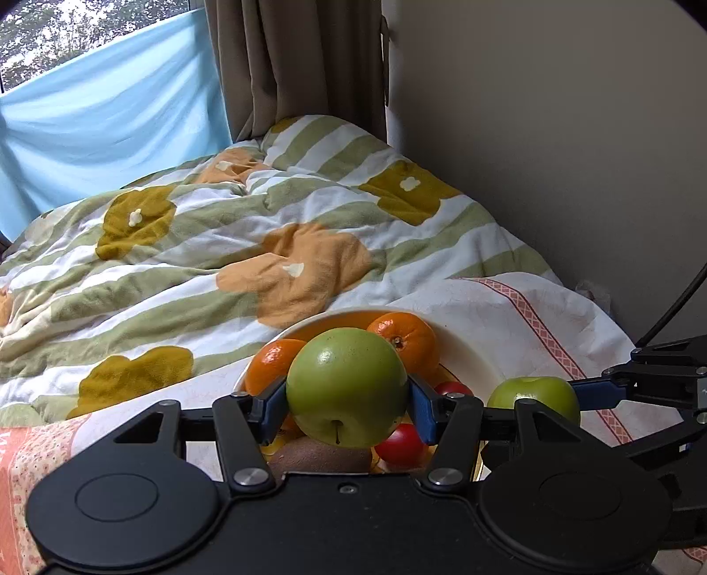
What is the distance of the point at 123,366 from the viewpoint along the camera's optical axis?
0.468 metres

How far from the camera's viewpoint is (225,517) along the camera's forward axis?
48 mm

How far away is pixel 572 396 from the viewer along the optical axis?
0.130m

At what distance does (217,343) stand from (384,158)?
661 millimetres

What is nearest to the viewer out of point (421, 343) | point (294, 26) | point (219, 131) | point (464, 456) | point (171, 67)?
point (464, 456)

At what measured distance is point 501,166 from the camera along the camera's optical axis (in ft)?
2.656

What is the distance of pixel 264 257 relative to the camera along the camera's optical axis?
62.9 cm

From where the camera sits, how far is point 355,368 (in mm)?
124

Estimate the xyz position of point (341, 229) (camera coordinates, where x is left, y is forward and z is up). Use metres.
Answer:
(0.013, 0.650, 0.156)

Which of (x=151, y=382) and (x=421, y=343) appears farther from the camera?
(x=151, y=382)

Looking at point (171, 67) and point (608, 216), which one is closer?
point (608, 216)

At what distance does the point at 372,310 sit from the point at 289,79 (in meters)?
0.964

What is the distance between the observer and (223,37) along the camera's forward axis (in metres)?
0.721

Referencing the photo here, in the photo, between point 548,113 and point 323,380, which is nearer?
point 323,380

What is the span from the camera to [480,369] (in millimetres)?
229

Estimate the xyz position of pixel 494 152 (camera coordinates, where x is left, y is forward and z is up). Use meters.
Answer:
(-0.422, 0.809, 0.445)

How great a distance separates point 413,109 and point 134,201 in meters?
0.966

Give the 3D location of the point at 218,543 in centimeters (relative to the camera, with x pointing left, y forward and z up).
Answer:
(2.2, 4.2, -4.0)

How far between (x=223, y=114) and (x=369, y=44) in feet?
2.040

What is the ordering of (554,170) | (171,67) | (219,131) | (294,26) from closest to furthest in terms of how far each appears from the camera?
(554,170)
(294,26)
(171,67)
(219,131)

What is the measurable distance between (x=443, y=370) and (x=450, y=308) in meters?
0.078

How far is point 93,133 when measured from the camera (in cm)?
86.0

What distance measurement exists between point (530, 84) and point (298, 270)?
2.396 feet
